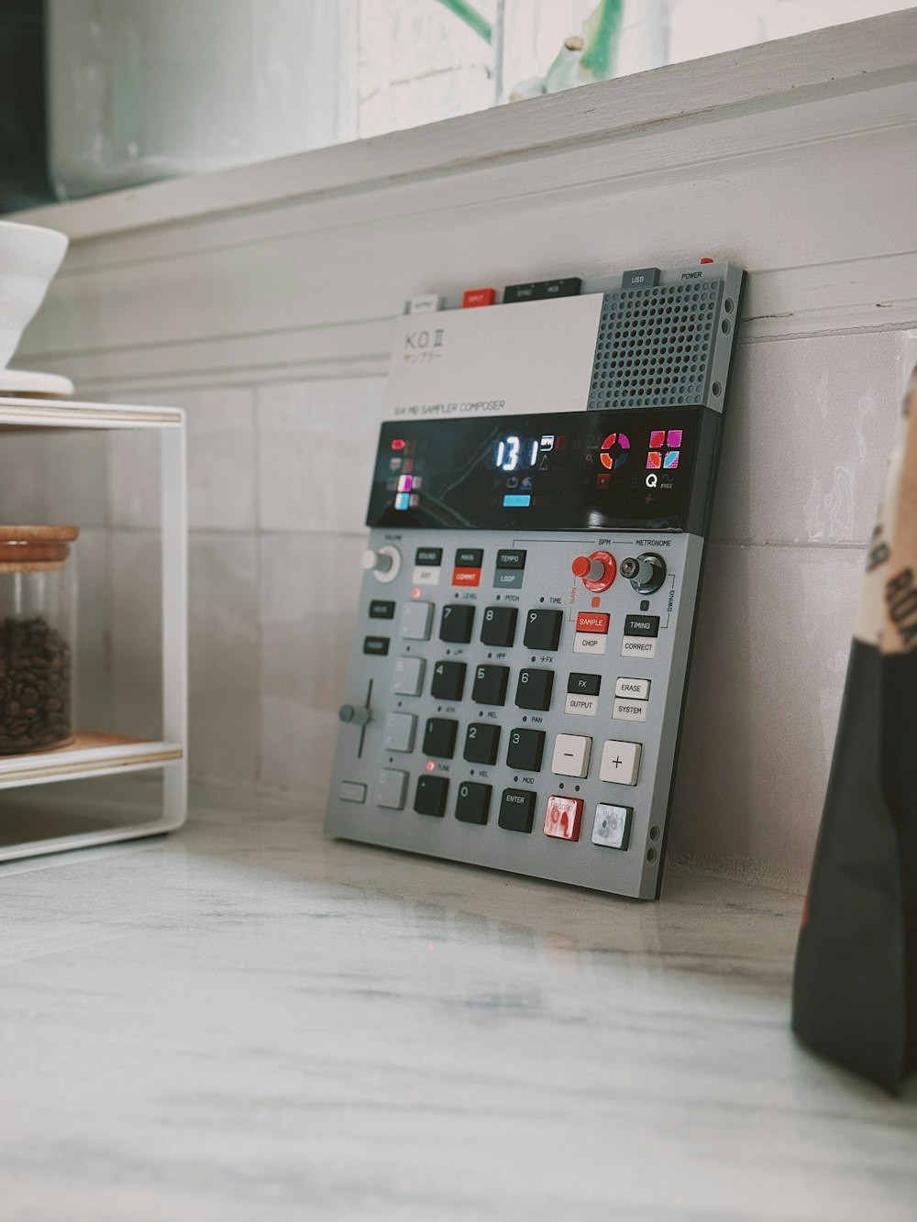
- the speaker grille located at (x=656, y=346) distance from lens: 73.1 cm.
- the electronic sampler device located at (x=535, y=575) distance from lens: 75.1 cm.
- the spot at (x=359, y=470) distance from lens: 86.8 cm.
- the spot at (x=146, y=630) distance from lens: 96.8 cm.
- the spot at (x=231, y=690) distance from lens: 92.7 cm.
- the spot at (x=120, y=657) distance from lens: 98.2 cm.
